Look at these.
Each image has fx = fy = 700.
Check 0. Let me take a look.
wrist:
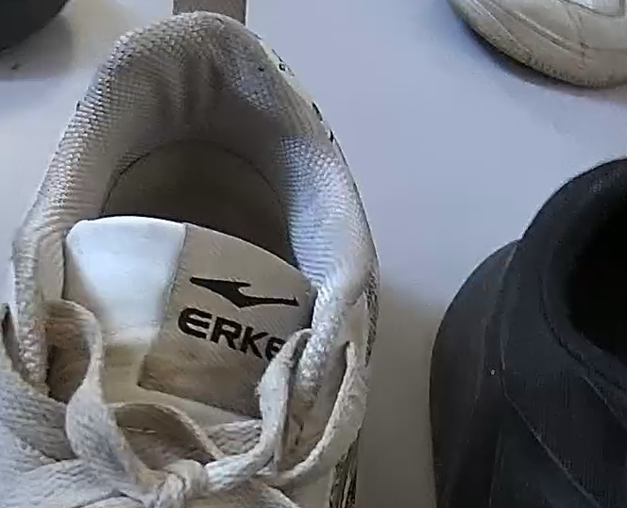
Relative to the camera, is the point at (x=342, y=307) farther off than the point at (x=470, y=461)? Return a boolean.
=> False
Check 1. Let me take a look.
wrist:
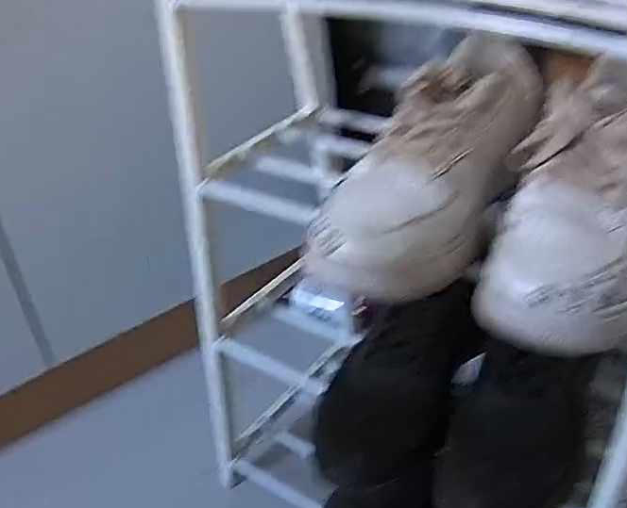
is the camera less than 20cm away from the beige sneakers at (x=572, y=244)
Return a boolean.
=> False
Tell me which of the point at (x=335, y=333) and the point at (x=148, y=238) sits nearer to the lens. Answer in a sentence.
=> The point at (x=148, y=238) is closer to the camera.
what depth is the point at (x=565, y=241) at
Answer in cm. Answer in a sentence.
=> That's 40.1cm.
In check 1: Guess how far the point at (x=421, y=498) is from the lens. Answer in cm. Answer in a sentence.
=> It's roughly 64.2cm from the lens.
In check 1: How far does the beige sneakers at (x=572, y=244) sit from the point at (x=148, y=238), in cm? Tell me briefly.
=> Just about 62.2cm.
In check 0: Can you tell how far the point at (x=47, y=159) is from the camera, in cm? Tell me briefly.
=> Close to 27.9cm.
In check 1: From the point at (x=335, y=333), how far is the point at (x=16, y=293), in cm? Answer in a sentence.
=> That's roughly 46.8cm.
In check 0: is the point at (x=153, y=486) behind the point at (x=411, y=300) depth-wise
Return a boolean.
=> False
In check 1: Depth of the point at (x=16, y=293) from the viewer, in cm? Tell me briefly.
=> About 80.6cm from the camera.
